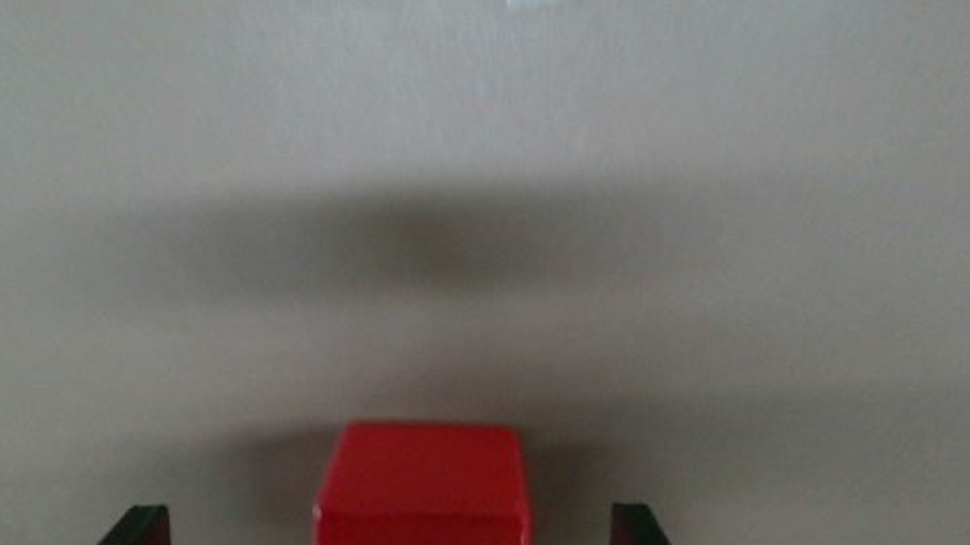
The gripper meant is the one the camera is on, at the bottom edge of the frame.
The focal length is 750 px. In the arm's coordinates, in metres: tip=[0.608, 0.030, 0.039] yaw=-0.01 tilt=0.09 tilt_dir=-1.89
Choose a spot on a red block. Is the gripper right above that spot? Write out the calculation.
Red block: at (422, 520)
Spot straight below the gripper: (392, 521)
Offset right in the image ≈ 0.007 m
Offset up in the image ≈ 0.003 m
Image right, in the arm's axes = (cos(yaw), sin(yaw)) = (cos(-0.01), sin(-0.01)) = (1.000, -0.010)
Image up, in the arm's axes = (-sin(yaw), cos(yaw)) = (0.010, 1.000)
Move = offset right · image right + offset up · image up = 0.007 · (1.000, -0.010) + 0.003 · (0.010, 1.000) = (0.007, 0.003) m
Goal = tip + move = (0.608, 0.030) + (0.007, 0.003) = (0.615, 0.033) m
Distance to move = √(0.007² + 0.003²) = 0.008 m
Lined up (within 0.02 m)? 0.008 < 0.02, so yes
